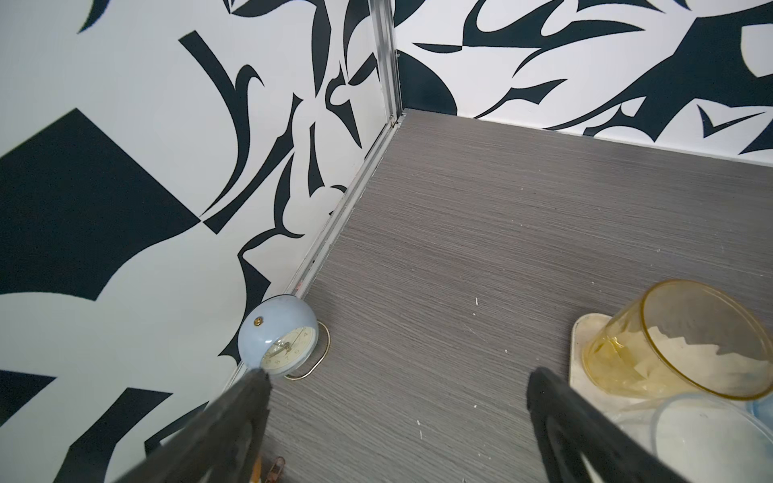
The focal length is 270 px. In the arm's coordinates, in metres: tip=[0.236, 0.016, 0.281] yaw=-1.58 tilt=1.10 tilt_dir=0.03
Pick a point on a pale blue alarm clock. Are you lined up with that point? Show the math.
Pale blue alarm clock: at (280, 327)
Where the gripper would land if lowered vertically: (413, 426)
Offset right in the image ≈ -0.139 m
Offset up in the image ≈ 0.083 m
Image right, in the arm's axes = (cos(yaw), sin(yaw)) = (cos(-1.58), sin(-1.58)) = (-0.009, -1.000)
Image up, in the arm's axes = (-sin(yaw), cos(yaw)) = (1.000, -0.009)
Move = offset right × image right + offset up × image up = -0.139 × (-0.009, -1.000) + 0.083 × (1.000, -0.009) = (0.084, 0.138) m
Goal = tip + move = (0.236, 0.016) + (0.084, 0.138) = (0.320, 0.154) m
Distance to move = √(0.084² + 0.138²) = 0.162 m
Lined up (within 0.02 m)? 0.162 ≥ 0.02, so no
